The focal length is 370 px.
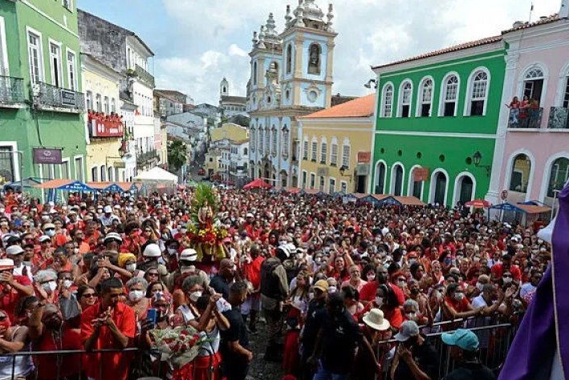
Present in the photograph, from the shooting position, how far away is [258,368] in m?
5.40

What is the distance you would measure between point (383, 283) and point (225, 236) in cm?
358

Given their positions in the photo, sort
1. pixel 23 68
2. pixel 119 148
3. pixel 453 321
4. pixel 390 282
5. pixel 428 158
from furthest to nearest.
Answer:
1. pixel 119 148
2. pixel 428 158
3. pixel 23 68
4. pixel 390 282
5. pixel 453 321

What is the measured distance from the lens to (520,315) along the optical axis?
4.72 metres

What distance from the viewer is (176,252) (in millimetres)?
7010

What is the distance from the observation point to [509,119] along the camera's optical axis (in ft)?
53.1

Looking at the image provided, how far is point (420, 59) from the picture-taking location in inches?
819

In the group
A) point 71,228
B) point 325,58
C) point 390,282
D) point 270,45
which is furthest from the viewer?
point 270,45

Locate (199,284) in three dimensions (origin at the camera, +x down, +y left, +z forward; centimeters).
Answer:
(108, 98, 429)

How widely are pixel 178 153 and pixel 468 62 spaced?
45.3 metres

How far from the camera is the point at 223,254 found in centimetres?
736

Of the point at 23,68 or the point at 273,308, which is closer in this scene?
the point at 273,308

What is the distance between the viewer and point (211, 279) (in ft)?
18.1

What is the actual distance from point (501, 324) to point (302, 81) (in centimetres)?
3330

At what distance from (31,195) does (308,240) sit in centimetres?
1028

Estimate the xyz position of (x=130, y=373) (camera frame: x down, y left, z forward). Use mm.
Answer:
(1789, 1496, 3633)

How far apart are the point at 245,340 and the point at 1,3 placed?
14.0 metres

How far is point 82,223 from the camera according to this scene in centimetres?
918

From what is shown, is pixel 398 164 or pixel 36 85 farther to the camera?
pixel 398 164

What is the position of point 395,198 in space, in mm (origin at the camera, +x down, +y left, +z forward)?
(405, -5358, 17927)

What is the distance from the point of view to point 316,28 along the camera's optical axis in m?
34.8

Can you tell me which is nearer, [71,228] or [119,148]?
[71,228]

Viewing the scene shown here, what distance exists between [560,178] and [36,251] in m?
17.0
